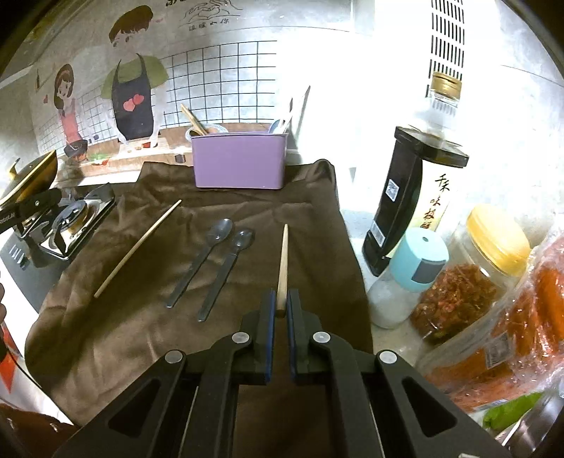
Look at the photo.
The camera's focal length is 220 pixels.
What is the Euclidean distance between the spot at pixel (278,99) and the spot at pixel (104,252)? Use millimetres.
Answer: Taking depth into account, the spot at pixel (278,99) and the spot at pixel (104,252) are 451 mm apart.
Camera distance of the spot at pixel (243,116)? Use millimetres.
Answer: The z-distance from the camera to the spot at pixel (243,116) is 422 mm.
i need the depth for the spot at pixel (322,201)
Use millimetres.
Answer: The estimated depth of the spot at pixel (322,201) from the camera is 323 mm.
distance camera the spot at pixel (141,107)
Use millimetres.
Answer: The estimated depth of the spot at pixel (141,107) from the camera is 407 mm.
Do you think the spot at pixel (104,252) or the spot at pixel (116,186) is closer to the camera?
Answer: Between the spot at pixel (104,252) and the spot at pixel (116,186), the lens is nearest to the spot at pixel (104,252).
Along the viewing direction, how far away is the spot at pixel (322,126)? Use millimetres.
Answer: Judging by eye, the spot at pixel (322,126) is 416 mm from the camera.
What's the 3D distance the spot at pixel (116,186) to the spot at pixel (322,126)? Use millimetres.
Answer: The distance separating the spot at pixel (116,186) and the spot at pixel (322,126) is roughly 567 mm.
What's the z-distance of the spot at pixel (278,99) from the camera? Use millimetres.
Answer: The camera depth at the spot at pixel (278,99) is 388 mm.
